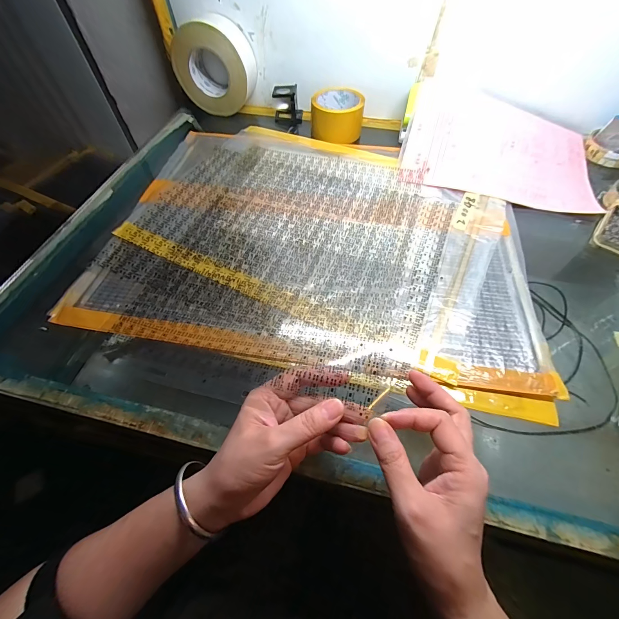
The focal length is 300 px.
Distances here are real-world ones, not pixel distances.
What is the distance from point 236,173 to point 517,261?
436mm

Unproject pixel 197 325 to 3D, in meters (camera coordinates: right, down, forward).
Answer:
(-0.124, 0.017, 0.326)

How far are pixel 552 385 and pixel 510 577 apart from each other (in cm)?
92.1

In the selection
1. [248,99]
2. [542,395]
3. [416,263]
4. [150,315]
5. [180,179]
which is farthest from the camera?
[248,99]

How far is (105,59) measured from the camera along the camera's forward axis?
69.1 cm

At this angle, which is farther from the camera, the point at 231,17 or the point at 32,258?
the point at 231,17

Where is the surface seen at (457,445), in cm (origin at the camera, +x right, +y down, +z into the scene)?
(10.2, 9.3, 20.3)

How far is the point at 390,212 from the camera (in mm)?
430

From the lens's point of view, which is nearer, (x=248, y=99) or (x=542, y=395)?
(x=542, y=395)

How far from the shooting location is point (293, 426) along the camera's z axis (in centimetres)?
21.6

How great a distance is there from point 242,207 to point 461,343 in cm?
34.8

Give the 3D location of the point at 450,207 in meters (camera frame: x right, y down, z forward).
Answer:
(0.208, -0.150, 0.435)

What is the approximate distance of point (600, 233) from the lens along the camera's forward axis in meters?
0.399

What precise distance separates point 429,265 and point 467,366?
0.447ft

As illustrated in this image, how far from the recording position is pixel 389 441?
0.211 m

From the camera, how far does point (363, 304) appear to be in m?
0.342

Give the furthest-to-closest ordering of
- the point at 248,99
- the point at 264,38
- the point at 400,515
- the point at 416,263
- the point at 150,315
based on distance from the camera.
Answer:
the point at 248,99, the point at 264,38, the point at 416,263, the point at 150,315, the point at 400,515

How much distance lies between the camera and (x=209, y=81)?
1.958 ft

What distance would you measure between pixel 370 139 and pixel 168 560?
26.88 inches

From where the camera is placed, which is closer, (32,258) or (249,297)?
(249,297)

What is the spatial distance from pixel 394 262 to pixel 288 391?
0.222m

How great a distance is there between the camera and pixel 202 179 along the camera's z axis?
0.482 meters

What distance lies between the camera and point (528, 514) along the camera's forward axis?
0.802 feet
